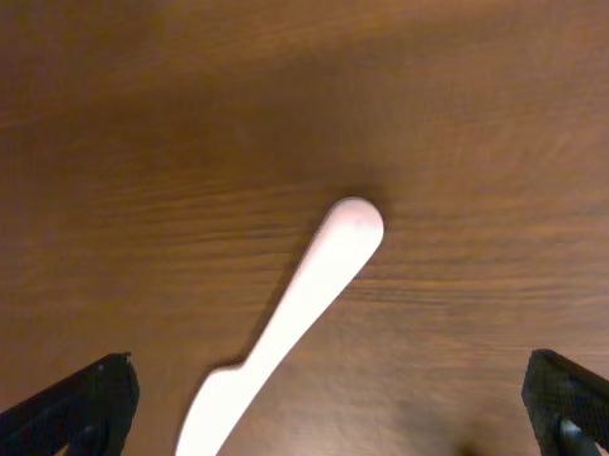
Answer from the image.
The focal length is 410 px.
1. Find the distance between the spot at (550, 242) and the camera. A rough figure will do. Answer in a sentence.
Looking through the camera, the spot at (550, 242) is about 5 in away.
2. please estimate depth for the white plastic knife at (306, 298)
A rough figure will do. Answer in a sentence.
From the viewpoint of this photo, the white plastic knife at (306, 298) is 7 in away.
3. I want to know how far the spot at (481, 251) is from the camera. A rough figure will do. Answer in a sentence.
The spot at (481, 251) is at a depth of 6 in.
